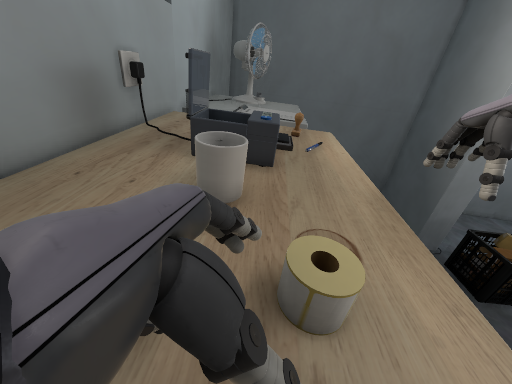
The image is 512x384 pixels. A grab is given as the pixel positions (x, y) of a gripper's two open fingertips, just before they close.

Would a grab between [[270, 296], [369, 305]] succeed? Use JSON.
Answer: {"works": true}

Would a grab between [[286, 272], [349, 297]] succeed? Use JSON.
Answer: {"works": false, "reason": "too_narrow"}

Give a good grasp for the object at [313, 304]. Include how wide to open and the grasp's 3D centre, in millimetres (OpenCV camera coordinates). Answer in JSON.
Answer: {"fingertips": [[273, 263], [366, 308]], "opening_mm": 90, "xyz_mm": [57, 87, 209]}

